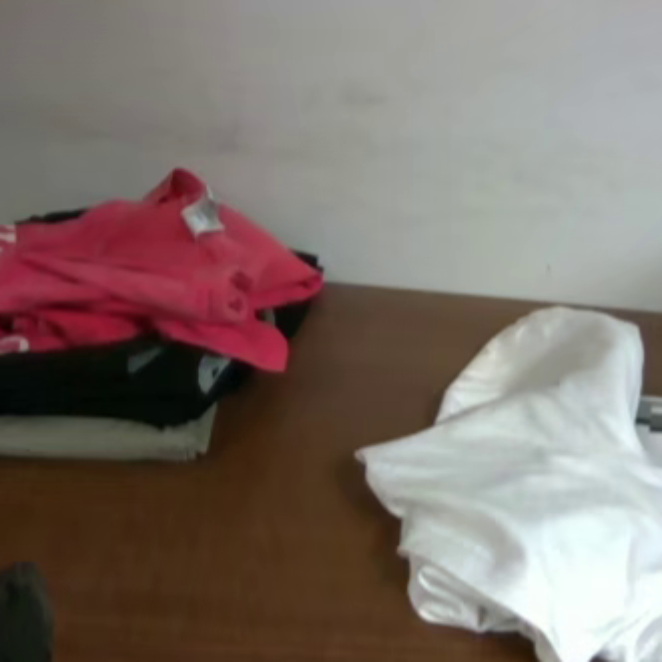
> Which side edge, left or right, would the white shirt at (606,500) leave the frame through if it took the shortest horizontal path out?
Right.
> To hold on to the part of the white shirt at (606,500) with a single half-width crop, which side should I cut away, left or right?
Left.
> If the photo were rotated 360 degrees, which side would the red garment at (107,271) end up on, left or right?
Left.
